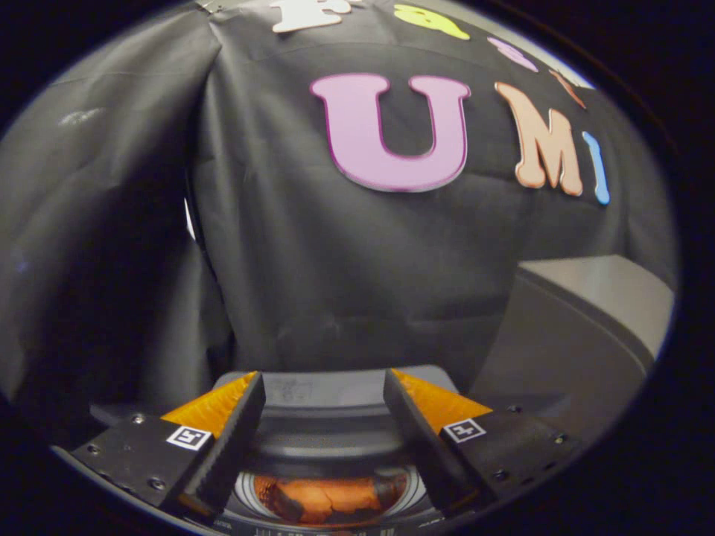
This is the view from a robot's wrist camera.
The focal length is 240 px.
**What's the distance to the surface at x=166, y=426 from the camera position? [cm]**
around 5.1 cm

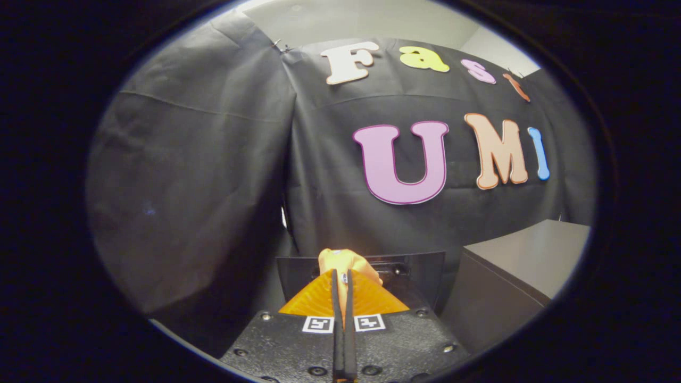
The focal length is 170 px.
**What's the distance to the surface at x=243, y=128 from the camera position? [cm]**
around 34.2 cm

